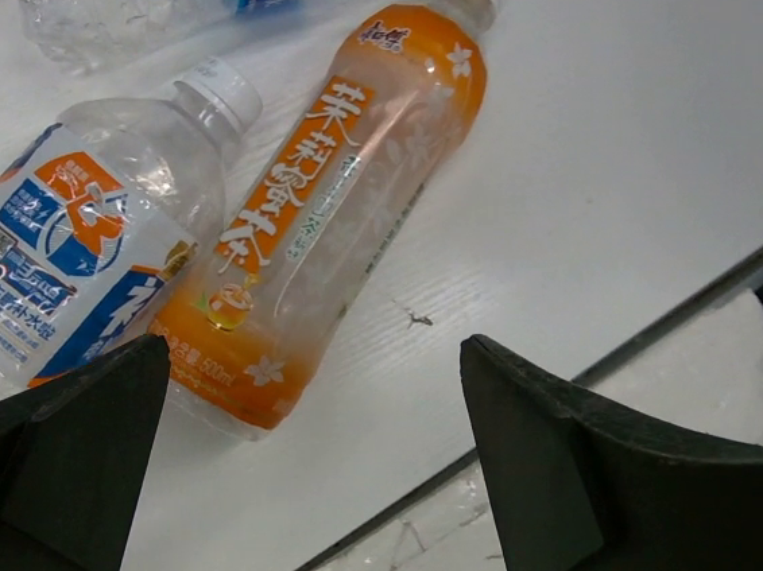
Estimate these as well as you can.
Q: Excluding the object nearer the left edge of the view, which one remains, the blue-white-labelled bottle @ column 96, row 12 or the labelled bottle @ column 248, row 322?
A: the labelled bottle
Q: If you counted objects on each side of the photo's vertical midline, which side's count, right or left, would leave out the labelled bottle @ column 248, row 322?
A: right
